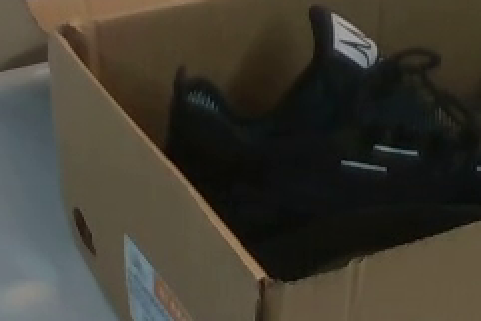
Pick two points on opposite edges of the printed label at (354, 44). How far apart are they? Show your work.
True span ≈ 2.7 cm
Opposite edges: (333, 29), (375, 60)
Span in pixels = √((375 - 333)² + (60 - 29)²) = 52 px
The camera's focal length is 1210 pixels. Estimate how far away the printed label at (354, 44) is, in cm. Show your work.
Depth = focal length × true span / span in pixels = 1210 × 2.7 / 52 = 62.8 cm
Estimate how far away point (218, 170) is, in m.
0.575
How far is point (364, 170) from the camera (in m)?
0.590
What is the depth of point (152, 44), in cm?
59.8
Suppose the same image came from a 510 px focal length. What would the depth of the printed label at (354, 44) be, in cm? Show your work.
Depth = focal length × true span / span in pixels = 510 × 2.7 / 52 = 26.5 cm
